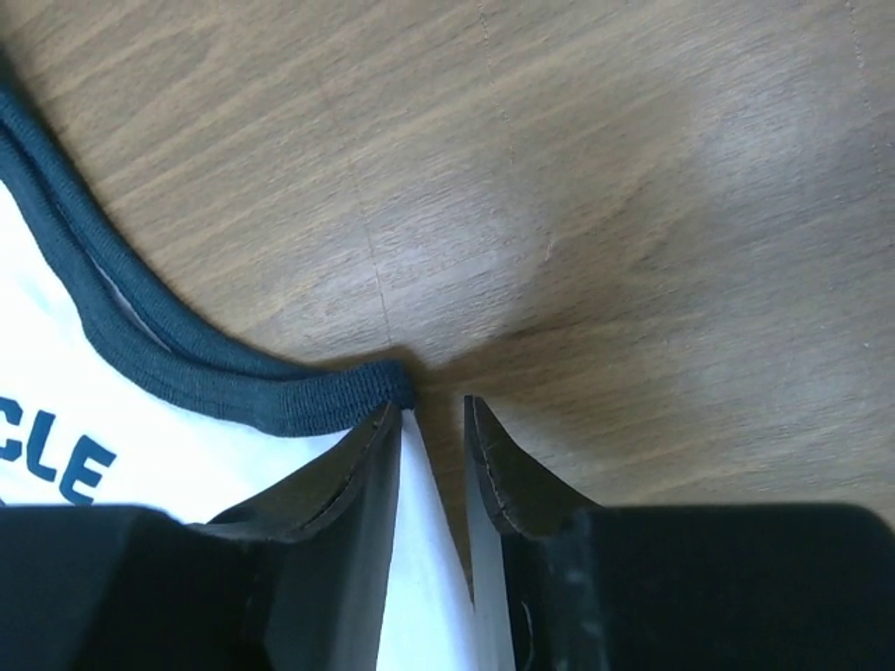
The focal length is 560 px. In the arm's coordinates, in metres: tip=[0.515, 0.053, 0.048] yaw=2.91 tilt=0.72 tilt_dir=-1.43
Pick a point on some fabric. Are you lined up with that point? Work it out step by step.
Fabric: at (132, 404)
Spot straight below the gripper: (447, 394)
Gap right in the picture ≈ -0.119 m
Gap up in the picture ≈ -0.014 m
Picture right, in the arm's axes = (cos(yaw), sin(yaw)) = (cos(2.91), sin(2.91)) = (-0.973, 0.230)
Picture up, in the arm's axes = (-sin(yaw), cos(yaw)) = (-0.230, -0.973)
Move = gap right × picture right + gap up × picture up = -0.119 × (-0.973, 0.230) + (-0.014) × (-0.230, -0.973) = (0.119, -0.014) m
Target = tip + move = (0.515, 0.053) + (0.119, -0.014) = (0.634, 0.039) m
Distance to move = √(0.119² + (-0.014)²) = 0.120 m
Lined up (within 0.02 m)? 0.120 ≥ 0.02, so no
